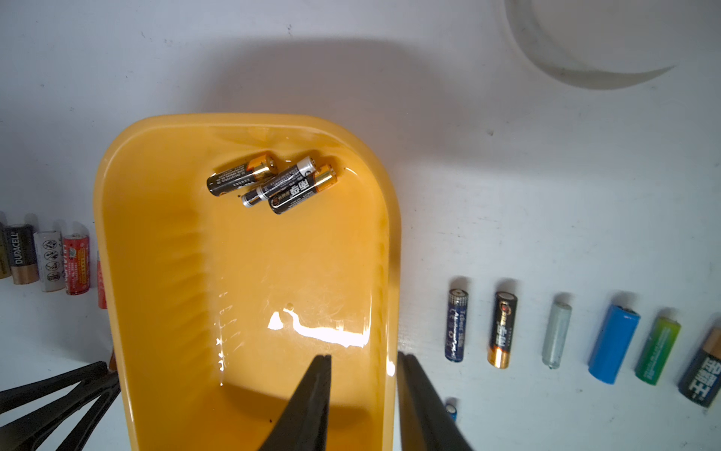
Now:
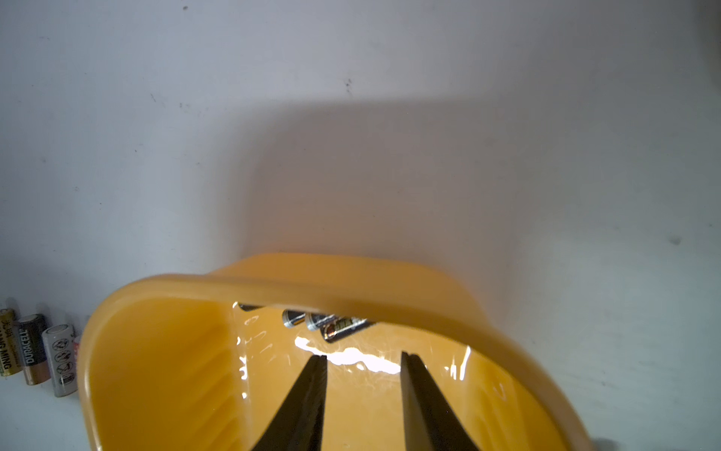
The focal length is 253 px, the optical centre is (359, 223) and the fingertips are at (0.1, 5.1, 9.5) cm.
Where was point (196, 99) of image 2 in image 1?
[176, 35]
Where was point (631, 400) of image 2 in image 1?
[475, 246]
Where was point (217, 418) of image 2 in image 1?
[186, 283]
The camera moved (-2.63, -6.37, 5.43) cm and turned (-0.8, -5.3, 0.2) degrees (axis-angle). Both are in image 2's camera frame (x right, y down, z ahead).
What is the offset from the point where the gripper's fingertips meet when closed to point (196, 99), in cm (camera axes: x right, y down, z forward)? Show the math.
Same point in image 1: (176, 35)
Lens distortion: small, but non-square pixels can throw off triangulation
Depth by eye ~ 13.0 cm
Right of the camera ~ -8.4 cm
Down from the camera ~ -6.0 cm
From the fingertips = (right, down, depth) - fingertips = (-8.4, -6.0, 13.0) - (0.1, 5.1, 9.5) = (-8.5, -11.1, 3.5) cm
Would the fingertips close on that exact spot? no
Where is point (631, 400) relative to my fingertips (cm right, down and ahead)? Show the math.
Same point in image 1: (475, 246)
Lens distortion: small
Without the rotation = (475, 246) rotated by (0.8, 5.3, -0.2) degrees = (505, 243)
Parallax in y = 243 - 400 = -157 px
Pixels from centre = 243 - 223 = 20 px
Depth = (focal length * move down - pixels from centre * move ahead) / parallax = (253 * (-6.37) - 20 * 5.43) / (-157) = (-1611.61 - 108.6) / (-157) = -1720.21 / (-157) = 11.0 cm
Right of the camera ~ 11.9 cm
Down from the camera ~ 7.2 cm
From the fingertips = (right, down, depth) - fingertips = (11.9, 7.2, 11.0) - (0.1, 5.1, 9.5) = (11.8, 2.1, 1.5) cm
Would the fingertips close on that exact spot? no
